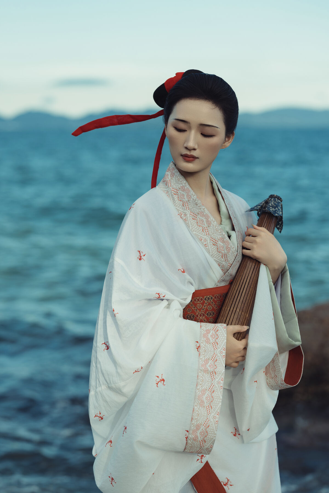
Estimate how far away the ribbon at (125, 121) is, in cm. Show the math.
Endpoints: (72, 134), (184, 72)
True size ≈ 31.4 cm
Apparent size = sqrt((184 - 72)^2 + (134 - 72)^2) = 128 px
Focal length ≈ 1150 px
Depth = focal length * true size / apparent size = 1150 * 31.4 / 128 = 282.1 cm
